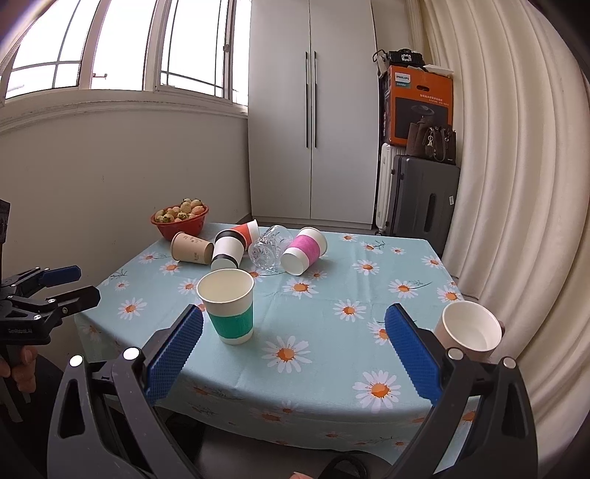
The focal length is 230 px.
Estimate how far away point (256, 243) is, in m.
0.463
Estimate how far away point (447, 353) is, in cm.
6.2
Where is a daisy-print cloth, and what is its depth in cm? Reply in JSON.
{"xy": [331, 332], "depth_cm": 31.7}
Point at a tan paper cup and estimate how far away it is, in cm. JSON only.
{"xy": [192, 248], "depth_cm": 46.8}
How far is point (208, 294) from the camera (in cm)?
28.2
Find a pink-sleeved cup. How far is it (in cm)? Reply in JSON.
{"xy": [303, 250], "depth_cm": 44.2}
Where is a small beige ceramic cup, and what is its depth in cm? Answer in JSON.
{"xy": [470, 330], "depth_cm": 23.0}
